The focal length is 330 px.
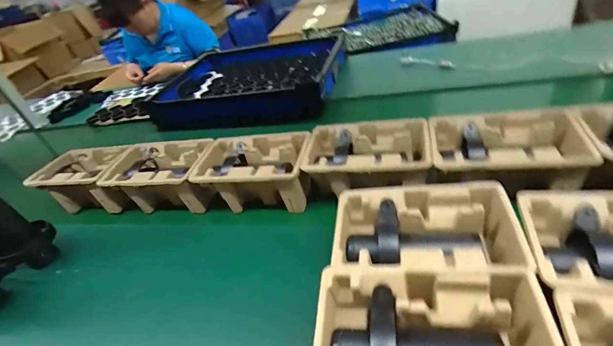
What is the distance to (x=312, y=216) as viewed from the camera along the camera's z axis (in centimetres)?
67.4

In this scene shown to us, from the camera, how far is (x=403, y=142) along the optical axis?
0.617 meters

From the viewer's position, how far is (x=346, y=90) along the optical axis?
41.68 inches

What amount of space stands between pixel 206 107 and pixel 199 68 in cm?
36.0

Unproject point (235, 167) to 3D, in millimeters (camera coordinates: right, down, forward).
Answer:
(-138, -11, 647)

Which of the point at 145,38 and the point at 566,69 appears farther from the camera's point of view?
the point at 145,38

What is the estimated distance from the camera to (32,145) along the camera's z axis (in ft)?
3.977

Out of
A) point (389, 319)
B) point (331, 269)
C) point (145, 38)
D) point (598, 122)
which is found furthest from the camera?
point (145, 38)

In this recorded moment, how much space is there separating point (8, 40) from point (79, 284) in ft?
7.447

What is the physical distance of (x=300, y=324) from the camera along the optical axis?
0.504 m

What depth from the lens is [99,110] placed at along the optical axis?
126.1 cm

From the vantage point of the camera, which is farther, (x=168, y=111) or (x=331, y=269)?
(x=168, y=111)

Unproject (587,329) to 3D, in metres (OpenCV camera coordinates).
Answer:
(0.276, 0.154, 0.317)

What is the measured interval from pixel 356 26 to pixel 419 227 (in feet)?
4.361

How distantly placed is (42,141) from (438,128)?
133.6 cm

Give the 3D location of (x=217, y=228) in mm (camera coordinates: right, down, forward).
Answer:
(-181, 112, 676)

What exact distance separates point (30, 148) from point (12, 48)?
1.347 m

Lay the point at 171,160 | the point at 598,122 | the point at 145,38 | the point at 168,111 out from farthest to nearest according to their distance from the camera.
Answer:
the point at 145,38 > the point at 168,111 > the point at 171,160 > the point at 598,122

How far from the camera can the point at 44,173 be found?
0.748m

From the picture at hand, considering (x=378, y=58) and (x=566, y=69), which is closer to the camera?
(x=566, y=69)

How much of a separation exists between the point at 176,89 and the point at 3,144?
2.084 feet

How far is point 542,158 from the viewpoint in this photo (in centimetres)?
47.9

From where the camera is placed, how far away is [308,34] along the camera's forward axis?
159.6 cm
